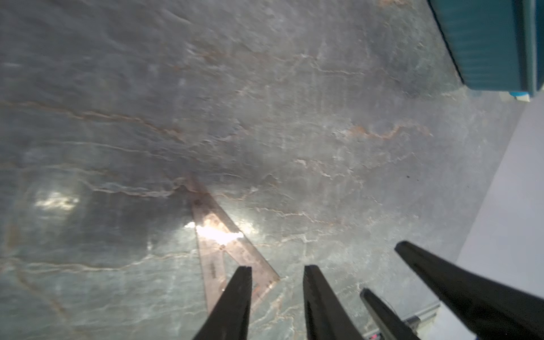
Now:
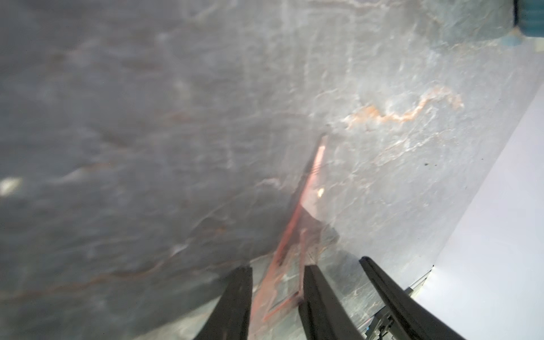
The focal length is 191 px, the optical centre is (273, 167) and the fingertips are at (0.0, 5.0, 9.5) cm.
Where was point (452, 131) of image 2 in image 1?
[426, 153]
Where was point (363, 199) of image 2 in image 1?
[358, 192]
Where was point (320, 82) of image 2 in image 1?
[329, 109]
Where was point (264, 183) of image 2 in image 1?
[297, 162]
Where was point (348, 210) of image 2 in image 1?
[348, 197]
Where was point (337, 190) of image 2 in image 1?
[339, 179]
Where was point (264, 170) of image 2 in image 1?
[298, 153]
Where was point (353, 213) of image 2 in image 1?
[352, 201]
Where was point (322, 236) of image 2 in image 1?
[329, 212]
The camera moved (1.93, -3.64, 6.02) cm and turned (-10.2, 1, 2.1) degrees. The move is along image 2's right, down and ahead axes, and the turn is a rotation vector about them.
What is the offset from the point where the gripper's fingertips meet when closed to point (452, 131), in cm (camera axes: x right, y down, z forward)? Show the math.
Match in image 1: (426, 153)
Lens distortion: small
Corrected for the turn = (426, 153) rotated by (10.2, -1, -2.1) degrees = (424, 113)
Shift in x = 424 − 452 = -28 px
Pixels from centre = 424 − 273 = 151 px
Depth = (focal length × move right − pixels from centre × move ahead) ÷ shift = (191 × 1.93 − 151 × 6.02) ÷ (-28) = (368.63 − 909.02) ÷ (-28) = -540.39 ÷ (-28) = 19.3 cm
Right of the camera = (x − centre x) × depth ÷ focal length = (452 − 273) × 19.3 ÷ 191 = 18.1 cm
Down from the camera = (y − centre y) × depth ÷ focal length = (131 − 167) × 19.3 ÷ 191 = -3.6 cm
From the fingertips = (right, down, depth) − fingertips = (18.1, -3.6, 19.3) − (0.0, 5.0, 9.5) = (18.1, -8.6, 9.8) cm
Would closing now pinch that exact spot? no
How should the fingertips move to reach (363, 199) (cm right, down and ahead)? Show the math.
Match in image 1: (358, 192)
Lens distortion: small
Corrected for the turn = (358, 192) rotated by (10.2, -1, -2.1) degrees = (354, 155)
Shift in y = 155 − 199 = -44 px
Pixels from centre = 155 − 167 = -12 px
Depth = (focal length × move down − pixels from centre × move ahead) ÷ shift = (191 × (-3.64) − (-12) × 6.02) ÷ (-44) = (-695.24 − (-72.24)) ÷ (-44) = -623 ÷ (-44) = 14.2 cm
Right of the camera ≈ 6.7 cm
Down from the camera ≈ 2.2 cm
From the fingertips = (right, down, depth) − fingertips = (6.7, 2.2, 14.2) − (0.0, 5.0, 9.5) = (6.7, -2.8, 4.7) cm
Would closing now pinch that exact spot? no
